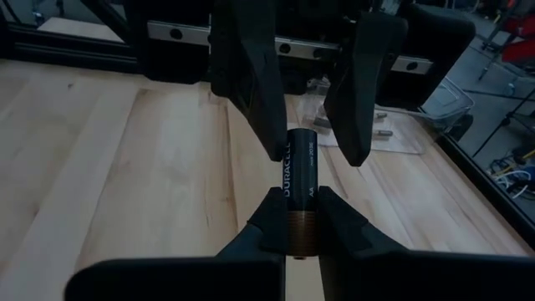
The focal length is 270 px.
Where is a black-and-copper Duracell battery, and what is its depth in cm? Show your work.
Pixel: (299, 167)
Edge pixels: (300, 129), (300, 257)
Size in pixels = 257 - 129 = 128 px
True size ≈ 4.8 cm
Depth = focal length · true size / size in pixels = 270 · 4.8 / 128 = 10.1 cm
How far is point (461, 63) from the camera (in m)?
3.631
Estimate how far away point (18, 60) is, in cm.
40.9
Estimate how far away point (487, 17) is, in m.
3.946
